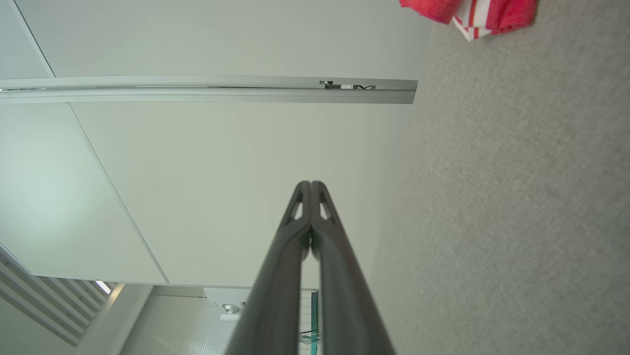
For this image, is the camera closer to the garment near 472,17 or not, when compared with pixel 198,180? Yes
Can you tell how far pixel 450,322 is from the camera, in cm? 24.3
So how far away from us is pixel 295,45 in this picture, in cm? 60.9
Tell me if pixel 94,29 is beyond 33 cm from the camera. Yes
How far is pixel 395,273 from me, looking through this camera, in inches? 16.7
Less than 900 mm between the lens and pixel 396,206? Yes
